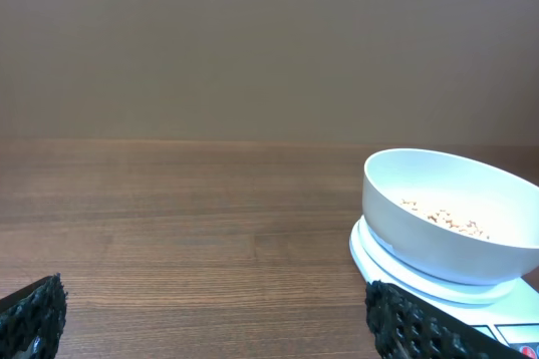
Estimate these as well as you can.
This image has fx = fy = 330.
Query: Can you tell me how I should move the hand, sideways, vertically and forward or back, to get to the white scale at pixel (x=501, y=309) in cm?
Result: 24.2 right, then 15.1 down, then 13.3 forward
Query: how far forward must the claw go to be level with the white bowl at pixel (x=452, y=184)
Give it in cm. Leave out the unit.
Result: 25.8
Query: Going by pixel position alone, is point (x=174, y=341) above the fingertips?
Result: no
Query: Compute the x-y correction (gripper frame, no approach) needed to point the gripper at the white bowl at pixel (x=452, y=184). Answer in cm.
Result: 25.9 right, then 9.2 down
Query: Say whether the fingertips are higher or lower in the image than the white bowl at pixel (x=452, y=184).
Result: lower
